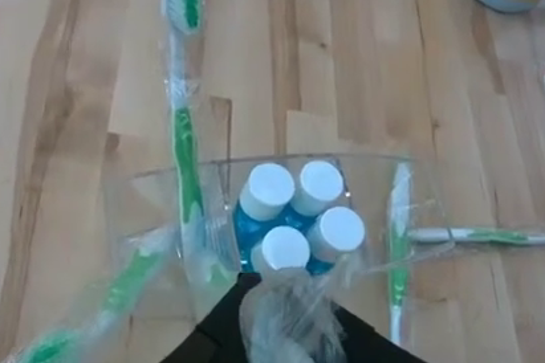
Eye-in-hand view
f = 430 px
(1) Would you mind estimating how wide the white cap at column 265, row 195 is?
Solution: Roughly 2.1 centimetres.
